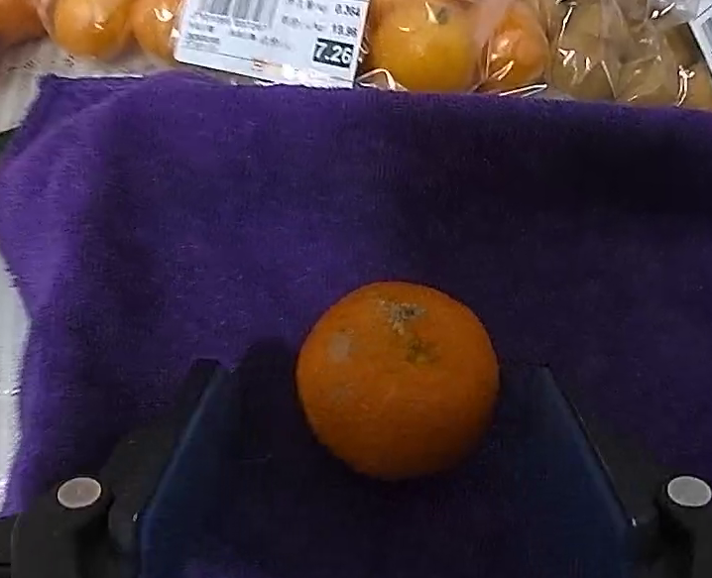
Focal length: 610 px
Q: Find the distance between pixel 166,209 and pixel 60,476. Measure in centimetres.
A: 6.4 cm
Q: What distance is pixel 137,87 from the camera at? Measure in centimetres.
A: 13.5 cm
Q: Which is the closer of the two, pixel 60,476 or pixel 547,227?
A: Pixel 60,476
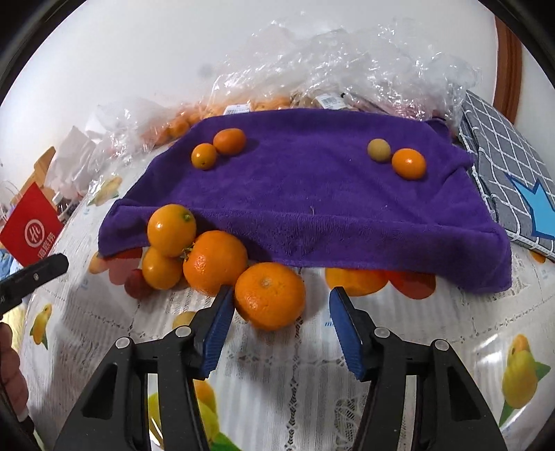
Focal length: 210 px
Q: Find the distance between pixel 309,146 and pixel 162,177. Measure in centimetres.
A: 17.5 cm
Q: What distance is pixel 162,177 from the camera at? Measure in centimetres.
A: 20.9 cm
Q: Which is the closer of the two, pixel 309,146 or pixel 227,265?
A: Pixel 227,265
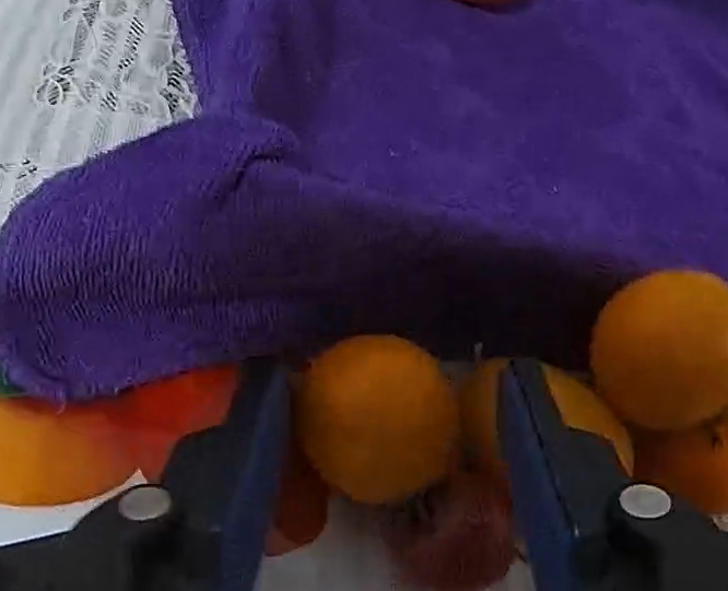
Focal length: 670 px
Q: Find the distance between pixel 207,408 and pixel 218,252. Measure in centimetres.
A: 3.5 cm
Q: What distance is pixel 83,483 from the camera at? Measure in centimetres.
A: 11.7 cm
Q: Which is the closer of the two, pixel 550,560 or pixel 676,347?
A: Pixel 550,560
